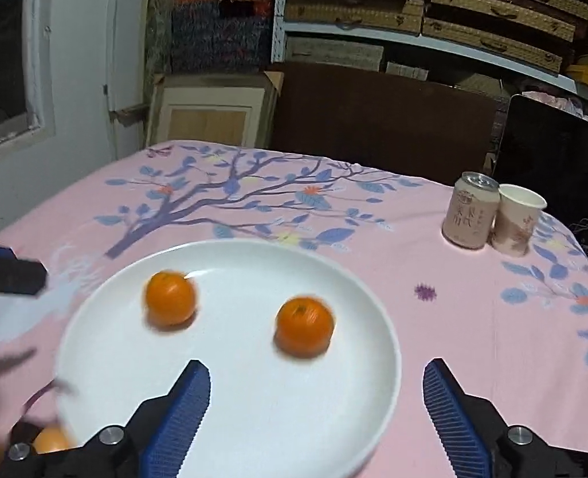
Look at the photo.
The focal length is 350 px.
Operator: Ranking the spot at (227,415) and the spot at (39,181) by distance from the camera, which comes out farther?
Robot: The spot at (39,181).
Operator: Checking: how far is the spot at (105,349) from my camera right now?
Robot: 9.9 inches.
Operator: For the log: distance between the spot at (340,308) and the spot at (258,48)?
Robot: 56.6 inches.
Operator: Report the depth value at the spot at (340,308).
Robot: 11.8 inches.
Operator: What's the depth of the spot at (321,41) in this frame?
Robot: 49.6 inches.
